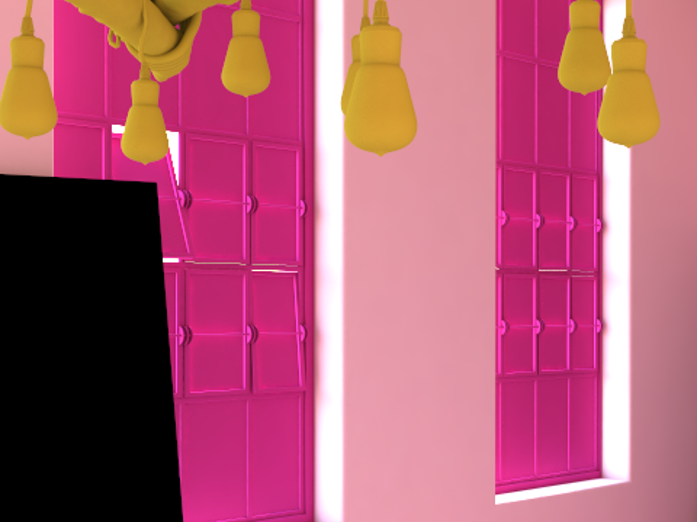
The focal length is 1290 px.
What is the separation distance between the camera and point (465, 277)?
6496 mm

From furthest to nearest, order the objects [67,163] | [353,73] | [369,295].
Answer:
[369,295]
[67,163]
[353,73]

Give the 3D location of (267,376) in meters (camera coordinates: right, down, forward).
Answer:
(-0.37, 0.53, 5.84)

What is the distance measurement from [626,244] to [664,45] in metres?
1.26

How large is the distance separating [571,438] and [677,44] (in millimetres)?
2514

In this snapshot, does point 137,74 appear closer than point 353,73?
No

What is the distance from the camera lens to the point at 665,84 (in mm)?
7814

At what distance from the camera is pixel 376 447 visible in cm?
603

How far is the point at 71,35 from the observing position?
17.1 ft

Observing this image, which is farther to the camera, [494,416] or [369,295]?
[494,416]

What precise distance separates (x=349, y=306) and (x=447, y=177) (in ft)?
3.07

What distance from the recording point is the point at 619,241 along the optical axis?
758cm

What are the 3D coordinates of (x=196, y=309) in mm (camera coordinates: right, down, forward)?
(-657, 212, 5595)

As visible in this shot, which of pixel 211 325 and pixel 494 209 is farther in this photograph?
pixel 494 209

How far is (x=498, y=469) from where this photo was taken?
22.9 feet

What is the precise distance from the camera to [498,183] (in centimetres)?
704

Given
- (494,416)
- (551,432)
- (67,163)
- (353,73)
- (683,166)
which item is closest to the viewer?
(353,73)

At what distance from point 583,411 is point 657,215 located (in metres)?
1.27

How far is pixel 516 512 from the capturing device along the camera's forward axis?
6735 millimetres

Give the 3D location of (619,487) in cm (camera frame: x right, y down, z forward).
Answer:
(157, 132, 740)

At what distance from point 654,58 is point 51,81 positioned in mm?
4129

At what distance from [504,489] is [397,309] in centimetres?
146

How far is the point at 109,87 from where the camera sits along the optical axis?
5318mm
